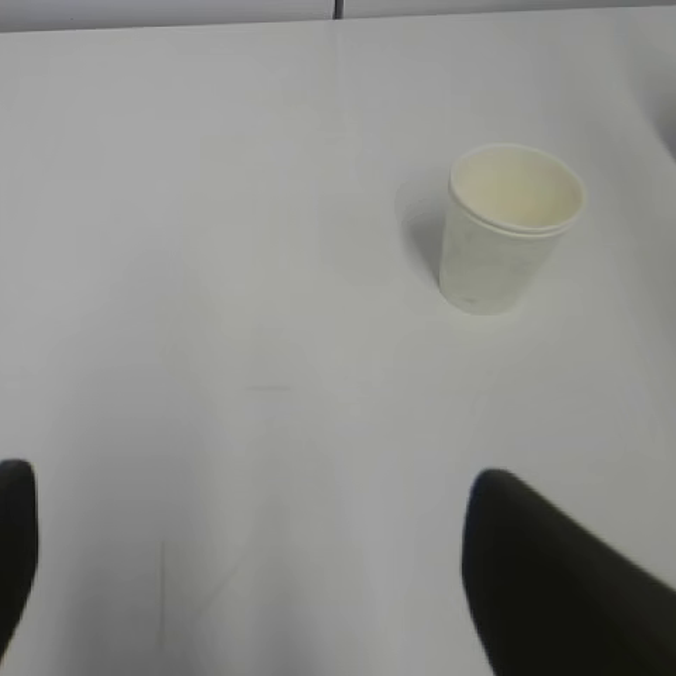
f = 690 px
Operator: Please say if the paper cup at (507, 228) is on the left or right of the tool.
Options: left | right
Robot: right
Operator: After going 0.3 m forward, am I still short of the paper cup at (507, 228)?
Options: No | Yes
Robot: No
